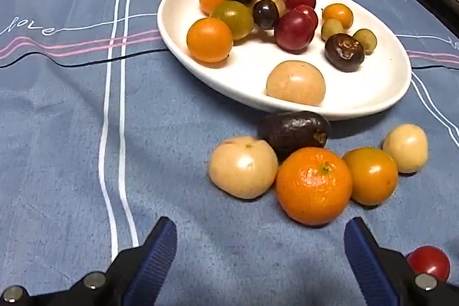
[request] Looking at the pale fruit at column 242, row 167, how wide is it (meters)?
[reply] 0.040 m
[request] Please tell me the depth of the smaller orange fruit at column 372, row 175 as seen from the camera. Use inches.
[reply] 7.1 in
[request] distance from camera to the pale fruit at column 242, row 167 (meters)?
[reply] 0.172 m
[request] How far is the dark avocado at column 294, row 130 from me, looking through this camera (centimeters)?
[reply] 18.4 cm
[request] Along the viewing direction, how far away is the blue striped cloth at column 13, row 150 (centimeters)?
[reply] 16.5 cm
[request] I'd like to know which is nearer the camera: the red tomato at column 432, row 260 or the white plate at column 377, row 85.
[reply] the red tomato
